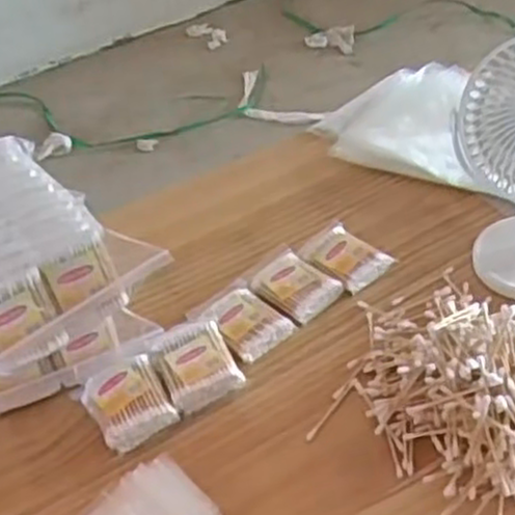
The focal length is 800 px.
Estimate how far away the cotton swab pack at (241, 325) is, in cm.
73.2
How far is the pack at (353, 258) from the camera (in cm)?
78.6
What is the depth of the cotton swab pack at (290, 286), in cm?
76.4
